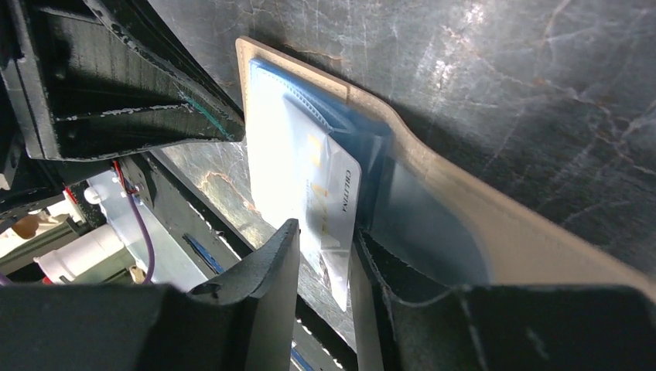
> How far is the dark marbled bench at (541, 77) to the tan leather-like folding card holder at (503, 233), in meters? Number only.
0.045
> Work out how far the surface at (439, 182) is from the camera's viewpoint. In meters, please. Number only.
0.108
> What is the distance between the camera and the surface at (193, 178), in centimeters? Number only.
27.6
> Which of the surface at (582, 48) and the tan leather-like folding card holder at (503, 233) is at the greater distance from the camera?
tan leather-like folding card holder at (503, 233)
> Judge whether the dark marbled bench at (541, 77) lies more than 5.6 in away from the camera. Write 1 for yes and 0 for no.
0
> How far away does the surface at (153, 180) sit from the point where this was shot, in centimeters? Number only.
35.7
